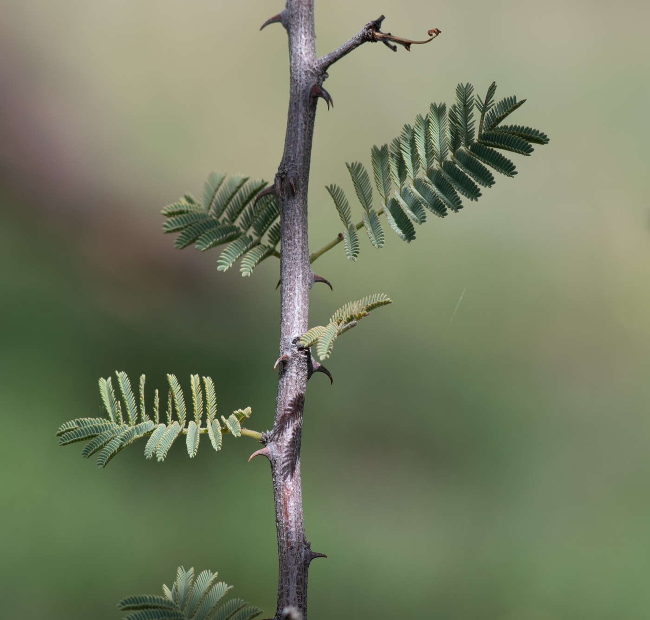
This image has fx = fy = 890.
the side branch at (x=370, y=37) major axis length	30 millimetres
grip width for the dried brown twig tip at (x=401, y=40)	3 millimetres
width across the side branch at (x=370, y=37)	4 millimetres
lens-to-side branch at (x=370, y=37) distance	213 millimetres
